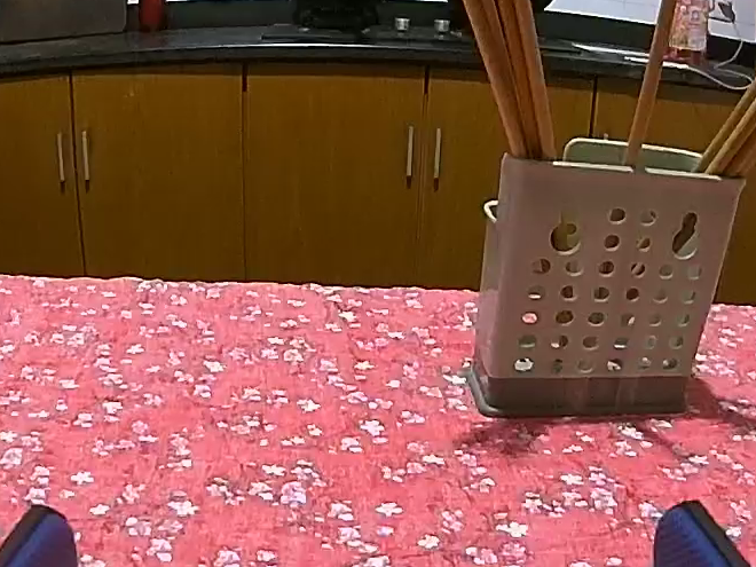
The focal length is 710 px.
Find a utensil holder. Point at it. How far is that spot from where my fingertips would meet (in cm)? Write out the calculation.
Where the fingertips would meet: at (366, 501), depth ≈ 13.1 cm
Utensil holder: at (601, 256), depth ≈ 34.5 cm
Forward = object depth − fingertip depth = 34.5 − 13.1 = 21.4 cm
Right of the fingertips ≈ 12.0 cm
Down from the fingertips ≈ -6.6 cm
Distance = √(forward² + right² + down²) = √(21.4² + 12.0² + (-6.6)²) = 25.4 cm
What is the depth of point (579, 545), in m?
0.286
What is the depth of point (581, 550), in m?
0.283
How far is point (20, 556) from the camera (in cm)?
8.8
